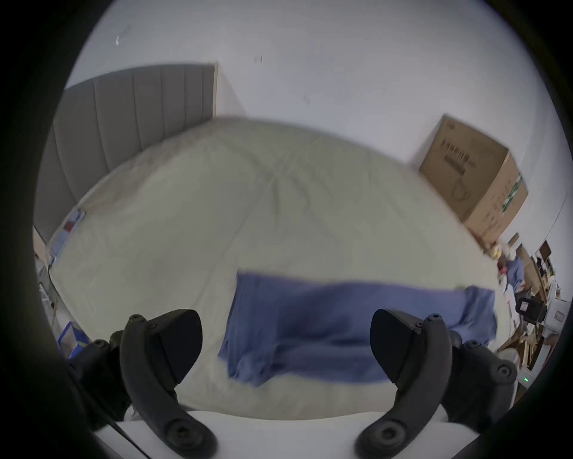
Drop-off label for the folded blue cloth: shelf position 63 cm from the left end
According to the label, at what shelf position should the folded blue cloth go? The folded blue cloth should go at 63 cm from the left end of the shelf.
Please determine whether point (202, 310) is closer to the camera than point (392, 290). Yes
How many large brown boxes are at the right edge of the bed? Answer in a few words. One box
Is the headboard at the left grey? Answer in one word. Yes
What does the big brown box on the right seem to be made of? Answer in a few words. Cardboard
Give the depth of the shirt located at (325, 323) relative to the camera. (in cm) Roughly 19.8 cm
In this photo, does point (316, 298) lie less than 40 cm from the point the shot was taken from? Yes
